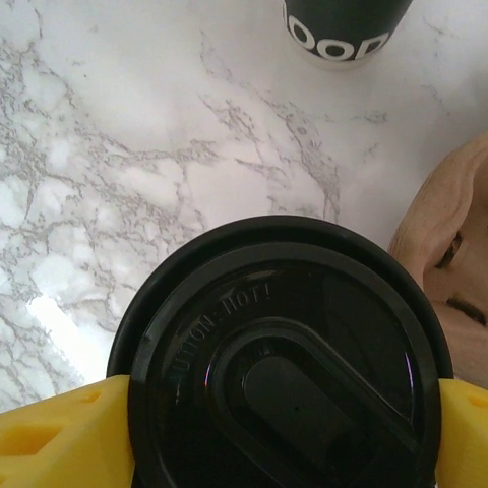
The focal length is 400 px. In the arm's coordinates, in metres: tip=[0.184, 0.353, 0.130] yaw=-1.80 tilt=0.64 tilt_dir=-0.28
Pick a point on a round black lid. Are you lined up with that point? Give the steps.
Round black lid: at (282, 356)
Where the gripper would land, going straight down: (283, 401)
Gap right in the picture ≈ -0.001 m
Gap up in the picture ≈ 0.011 m
Picture right, in the arm's axes = (cos(yaw), sin(yaw)) = (cos(-1.80), sin(-1.80)) = (-0.227, -0.974)
Picture up, in the arm's axes = (-sin(yaw), cos(yaw)) = (0.974, -0.227)
Move = gap right * picture right + gap up * picture up = -0.001 * (-0.227, -0.974) + 0.011 * (0.974, -0.227) = (0.011, -0.002) m
New position = tip + move = (0.184, 0.353) + (0.011, -0.002) = (0.195, 0.351) m
Distance to move = sqrt(0.011^2 + (-0.002)^2) = 0.011 m
Lined up (within 0.02 m)? 0.011 < 0.02, so yes
